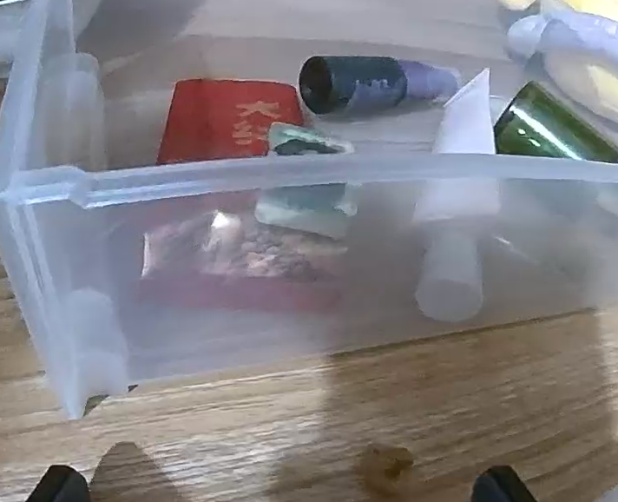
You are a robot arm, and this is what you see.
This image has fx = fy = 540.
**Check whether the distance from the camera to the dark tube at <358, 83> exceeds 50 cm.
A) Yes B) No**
B

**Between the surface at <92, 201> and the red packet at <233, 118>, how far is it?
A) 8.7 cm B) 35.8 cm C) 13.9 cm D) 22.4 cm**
C

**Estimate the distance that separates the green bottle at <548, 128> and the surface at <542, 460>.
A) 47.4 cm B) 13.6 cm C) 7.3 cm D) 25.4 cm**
B

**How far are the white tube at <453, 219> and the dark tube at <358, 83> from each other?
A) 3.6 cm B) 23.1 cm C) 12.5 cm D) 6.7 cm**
C

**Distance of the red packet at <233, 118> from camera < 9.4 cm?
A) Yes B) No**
B

